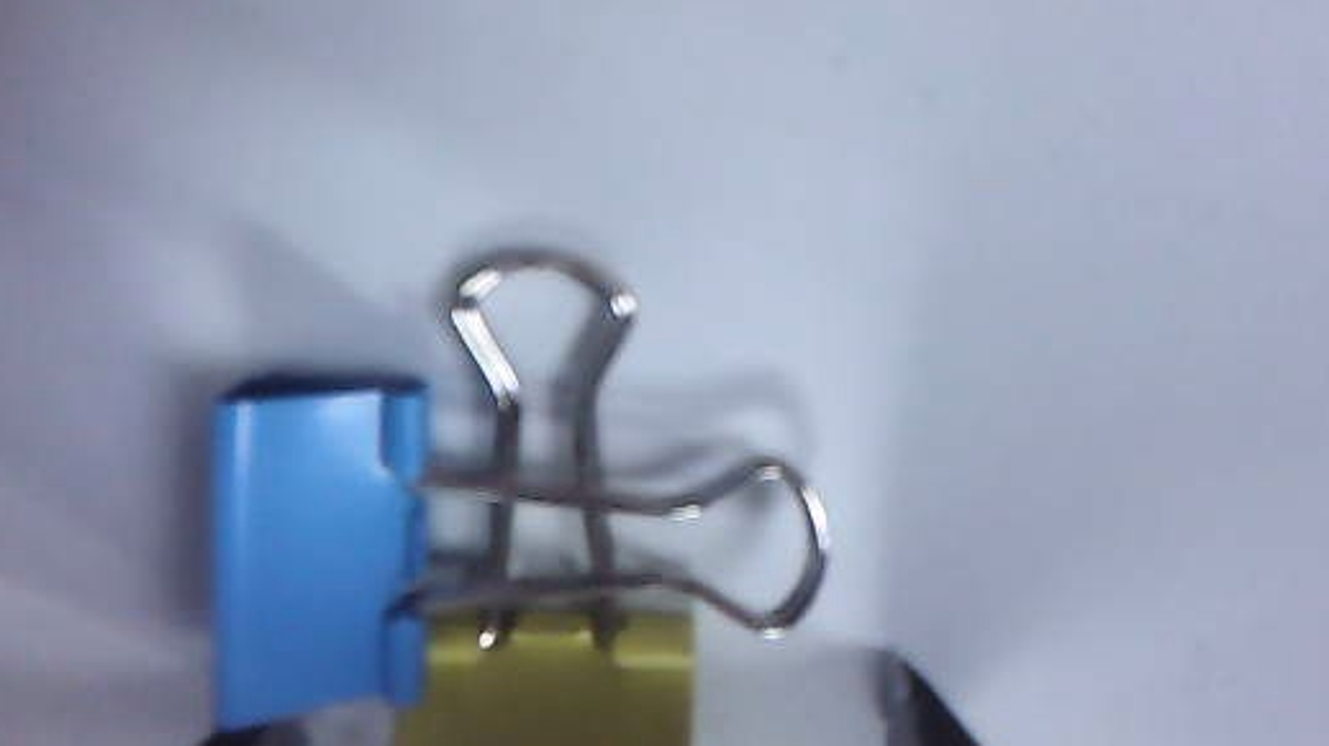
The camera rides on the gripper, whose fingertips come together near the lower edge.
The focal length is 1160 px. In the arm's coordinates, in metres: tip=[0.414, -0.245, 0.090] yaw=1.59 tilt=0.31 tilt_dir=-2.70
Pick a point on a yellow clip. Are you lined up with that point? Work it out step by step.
Yellow clip: at (540, 726)
Where the gripper would land: (592, 705)
Error right in the picture ≈ -0.004 m
Error up in the picture ≈ -0.002 m
Picture right, in the arm's axes = (cos(yaw), sin(yaw)) = (cos(1.59), sin(1.59)) = (-0.019, 1.000)
Picture up, in the arm's axes = (-sin(yaw), cos(yaw)) = (-1.000, -0.019)
Move = error right × picture right + error up × picture up = -0.004 × (-0.019, 1.000) + (-0.002) × (-1.000, -0.019) = (0.002, -0.004) m
Target = tip + move = (0.414, -0.245) + (0.002, -0.004) = (0.416, -0.249) m
Distance to move = √(0.002² + (-0.004)²) = 0.004 m
Lined up (within 0.02 m)? 0.004 < 0.02, so yes
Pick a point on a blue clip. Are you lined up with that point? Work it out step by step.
Blue clip: at (324, 549)
Where the gripper would land: (592, 705)
Error right in the picture ≈ -0.021 m
Error up in the picture ≈ 0.013 m
Picture right, in the arm's axes = (cos(yaw), sin(yaw)) = (cos(1.59), sin(1.59)) = (-0.019, 1.000)
Picture up, in the arm's axes = (-sin(yaw), cos(yaw)) = (-1.000, -0.019)
Move = error right × picture right + error up × picture up = -0.021 × (-0.019, 1.000) + 0.013 × (-1.000, -0.019) = (-0.013, -0.021) m
Target = tip + move = (0.414, -0.245) + (-0.013, -0.021) = (0.401, -0.266) m
Distance to move = √((-0.013)² + (-0.021)²) = 0.025 m
Lined up (within 0.02 m)? 0.025 ≥ 0.02, so no
